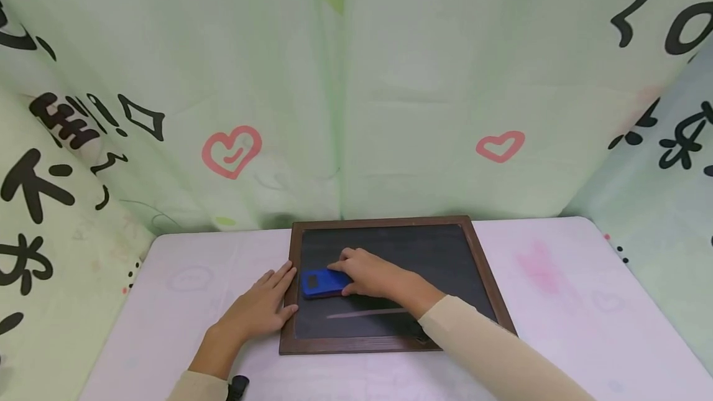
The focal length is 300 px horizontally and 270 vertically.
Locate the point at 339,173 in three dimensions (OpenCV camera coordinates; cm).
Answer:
(-3.3, -5.9, 58.8)

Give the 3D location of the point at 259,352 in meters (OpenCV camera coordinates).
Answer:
(-0.162, 0.283, 0.495)

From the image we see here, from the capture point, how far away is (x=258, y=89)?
45.2 cm

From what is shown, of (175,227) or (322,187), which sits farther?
(175,227)

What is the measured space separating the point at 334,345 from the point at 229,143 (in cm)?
43.1

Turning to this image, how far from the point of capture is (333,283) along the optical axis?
0.56 metres

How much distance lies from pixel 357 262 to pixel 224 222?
325 millimetres

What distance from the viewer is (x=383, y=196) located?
640mm

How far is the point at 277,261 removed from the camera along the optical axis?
629 millimetres

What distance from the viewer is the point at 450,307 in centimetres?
41.3

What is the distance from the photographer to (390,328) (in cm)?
52.2

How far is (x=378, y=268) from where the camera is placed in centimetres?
48.2

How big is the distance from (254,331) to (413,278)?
0.26m

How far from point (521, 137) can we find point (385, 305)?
0.41m

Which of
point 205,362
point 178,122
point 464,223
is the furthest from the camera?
point 464,223

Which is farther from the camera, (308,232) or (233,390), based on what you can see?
(308,232)

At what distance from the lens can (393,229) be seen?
0.69 metres

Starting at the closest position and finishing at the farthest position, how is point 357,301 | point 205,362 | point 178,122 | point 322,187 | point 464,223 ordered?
point 205,362
point 178,122
point 357,301
point 322,187
point 464,223

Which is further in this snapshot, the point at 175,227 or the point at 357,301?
the point at 175,227

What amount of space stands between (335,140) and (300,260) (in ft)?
0.91

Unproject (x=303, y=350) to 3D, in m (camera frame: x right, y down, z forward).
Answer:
(-0.090, 0.280, 0.503)

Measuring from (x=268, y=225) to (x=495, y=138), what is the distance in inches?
21.39

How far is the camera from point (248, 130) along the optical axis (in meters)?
0.54
